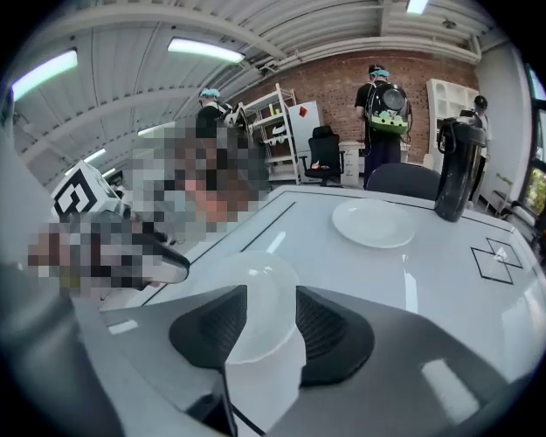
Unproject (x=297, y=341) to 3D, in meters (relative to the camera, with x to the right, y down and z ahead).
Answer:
(0.025, 0.126, 0.105)

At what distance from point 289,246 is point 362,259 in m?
0.120

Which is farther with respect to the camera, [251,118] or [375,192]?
[251,118]

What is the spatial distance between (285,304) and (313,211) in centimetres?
22.0

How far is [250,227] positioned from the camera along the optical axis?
31.1cm

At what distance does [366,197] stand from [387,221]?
107mm

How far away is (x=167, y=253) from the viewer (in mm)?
142

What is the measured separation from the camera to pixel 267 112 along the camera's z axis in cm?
265.5

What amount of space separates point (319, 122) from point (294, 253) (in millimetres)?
2461

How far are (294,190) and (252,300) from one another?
1.182ft

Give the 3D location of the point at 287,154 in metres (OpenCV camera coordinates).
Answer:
(0.351, -1.519, 2.943)

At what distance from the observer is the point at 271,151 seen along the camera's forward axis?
3.169m

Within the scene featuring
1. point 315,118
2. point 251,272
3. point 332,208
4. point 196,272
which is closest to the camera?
point 251,272

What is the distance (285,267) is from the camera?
18.2 centimetres

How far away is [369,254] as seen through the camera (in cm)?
16.9

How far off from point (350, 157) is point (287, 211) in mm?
2340

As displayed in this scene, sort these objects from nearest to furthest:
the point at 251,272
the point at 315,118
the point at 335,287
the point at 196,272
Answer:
the point at 335,287 < the point at 251,272 < the point at 196,272 < the point at 315,118

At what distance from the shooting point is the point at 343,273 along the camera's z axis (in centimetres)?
16.0

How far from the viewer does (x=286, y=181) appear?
305.2 centimetres

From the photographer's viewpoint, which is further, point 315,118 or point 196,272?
point 315,118

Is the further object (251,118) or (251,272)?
(251,118)

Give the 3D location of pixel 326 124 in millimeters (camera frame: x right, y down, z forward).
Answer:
(1088, -1922, 2276)

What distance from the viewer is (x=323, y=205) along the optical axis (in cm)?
31.4
